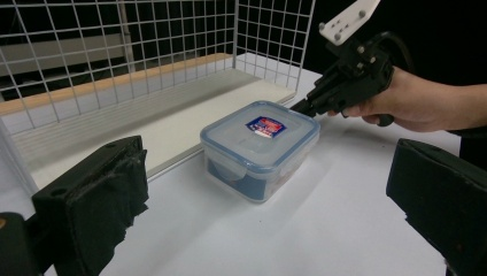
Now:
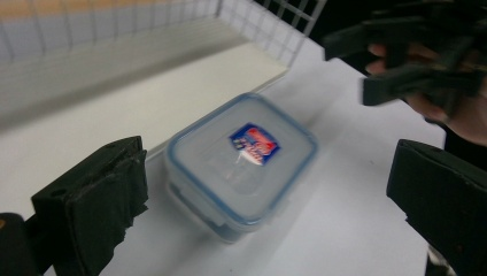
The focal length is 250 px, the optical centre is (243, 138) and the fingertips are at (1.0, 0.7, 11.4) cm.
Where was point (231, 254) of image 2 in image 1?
[260, 211]
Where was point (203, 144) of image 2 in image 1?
[227, 129]
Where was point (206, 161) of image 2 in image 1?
[229, 138]
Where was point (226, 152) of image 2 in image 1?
[244, 132]
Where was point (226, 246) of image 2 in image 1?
[255, 206]
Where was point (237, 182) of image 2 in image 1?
[253, 147]
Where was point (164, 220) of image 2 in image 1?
[204, 192]
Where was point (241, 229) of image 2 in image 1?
[259, 174]
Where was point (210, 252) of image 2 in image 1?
[241, 211]
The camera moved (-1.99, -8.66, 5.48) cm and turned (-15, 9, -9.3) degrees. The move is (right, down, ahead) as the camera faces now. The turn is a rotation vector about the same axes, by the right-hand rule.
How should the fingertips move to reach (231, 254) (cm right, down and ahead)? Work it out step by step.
Match in image 1: (260, 211)
Lens distortion: small
With the camera's turn undone = (260, 211) rotated by (15, -9, 9.3) degrees = (214, 142)
Parallax in y = 142 - 254 = -112 px
Pixels from centre = 142 - 138 = 4 px
Depth = (focal length * move down - pixels from centre * move ahead) / parallax = (250 * (-8.66) - 4 * 5.48) / (-112) = (-2165 - 21.92) / (-112) = -2186.92 / (-112) = 19.5 cm
Right of the camera = (x - centre x) * depth / focal length = (231 - 243) * 19.5 / 250 = -0.9 cm
Down from the camera = (y - centre y) * depth / focal length = (254 - 138) * 19.5 / 250 = 9.0 cm
Offset = (right, down, depth) - fingertips = (-0.9, 9.0, 19.5) - (1.0, 0.7, 11.4) = (-1.9, 8.3, 8.1) cm
Between the fingers? no
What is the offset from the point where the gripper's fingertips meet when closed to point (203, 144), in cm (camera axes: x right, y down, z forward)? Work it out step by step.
Match in image 1: (227, 129)
Lens distortion: small
With the camera's turn undone = (227, 129) rotated by (15, -9, 9.3) degrees = (192, 54)
Parallax in y = 54 - 144 = -90 px
Pixels from centre = 54 - 138 = -84 px
Depth = (focal length * move down - pixels from centre * move ahead) / parallax = (250 * (-8.66) - (-84) * 5.48) / (-90) = (-2165 - (-460.32)) / (-90) = -1704.68 / (-90) = 18.9 cm
Right of the camera = (x - centre x) * depth / focal length = (203 - 243) * 18.9 / 250 = -3.0 cm
Down from the camera = (y - centre y) * depth / focal length = (144 - 138) * 18.9 / 250 = 0.5 cm
Offset = (right, down, depth) - fingertips = (-3.0, 0.5, 18.9) - (1.0, 0.7, 11.4) = (-4.0, -0.2, 7.5) cm
Between the fingers? no
